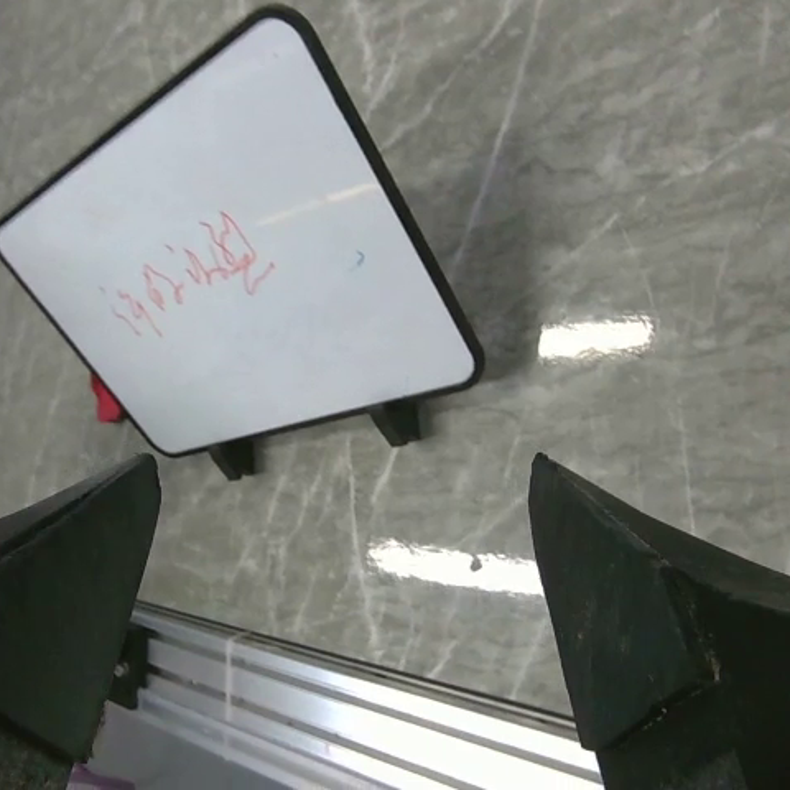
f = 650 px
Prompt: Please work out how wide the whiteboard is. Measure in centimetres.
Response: roughly 20.4 cm

